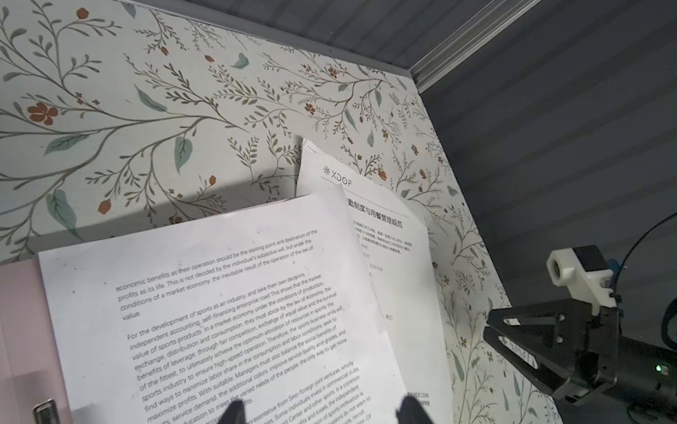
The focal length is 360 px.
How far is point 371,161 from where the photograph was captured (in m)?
0.474

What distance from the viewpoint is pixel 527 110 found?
0.627m

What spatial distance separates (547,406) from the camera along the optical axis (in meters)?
0.556

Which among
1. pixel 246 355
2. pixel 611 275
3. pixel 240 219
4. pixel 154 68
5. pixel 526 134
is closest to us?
pixel 246 355

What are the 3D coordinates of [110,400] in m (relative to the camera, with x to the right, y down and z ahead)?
(-0.126, 0.097, 0.191)

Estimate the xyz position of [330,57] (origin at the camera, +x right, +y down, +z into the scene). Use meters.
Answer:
(-0.012, -0.199, 0.498)

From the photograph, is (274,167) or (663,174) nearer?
(274,167)

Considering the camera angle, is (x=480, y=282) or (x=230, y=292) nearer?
(x=230, y=292)

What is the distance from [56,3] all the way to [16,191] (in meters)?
0.147

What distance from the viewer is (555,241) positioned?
0.619 metres

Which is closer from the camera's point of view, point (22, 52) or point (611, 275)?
point (22, 52)

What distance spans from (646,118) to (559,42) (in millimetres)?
166

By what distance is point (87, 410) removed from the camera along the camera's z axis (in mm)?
184

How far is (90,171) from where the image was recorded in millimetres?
233

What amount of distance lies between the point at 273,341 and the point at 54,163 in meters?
0.182

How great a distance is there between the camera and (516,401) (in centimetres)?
50.0

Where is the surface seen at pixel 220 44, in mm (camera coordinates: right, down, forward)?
(-120, -158, 359)

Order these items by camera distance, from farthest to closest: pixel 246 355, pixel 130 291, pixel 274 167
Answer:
pixel 274 167 > pixel 246 355 > pixel 130 291

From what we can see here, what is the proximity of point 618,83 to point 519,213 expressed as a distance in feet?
0.738

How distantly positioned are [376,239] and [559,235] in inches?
14.84

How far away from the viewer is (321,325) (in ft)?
0.911

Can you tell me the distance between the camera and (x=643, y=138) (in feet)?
1.756

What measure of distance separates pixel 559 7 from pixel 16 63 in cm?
69.8
